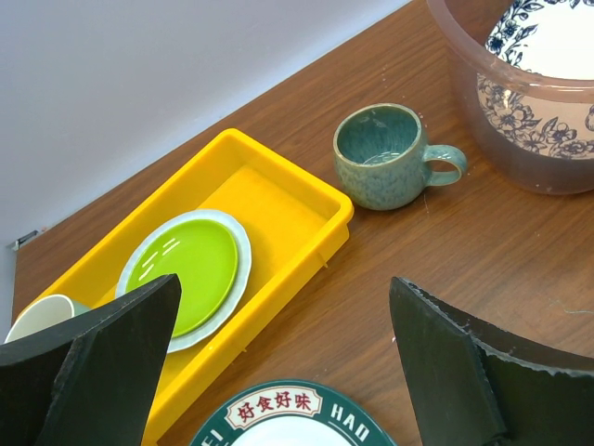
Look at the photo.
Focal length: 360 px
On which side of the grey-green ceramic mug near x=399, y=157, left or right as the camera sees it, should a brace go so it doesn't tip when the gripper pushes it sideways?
right
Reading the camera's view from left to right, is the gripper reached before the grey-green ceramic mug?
yes
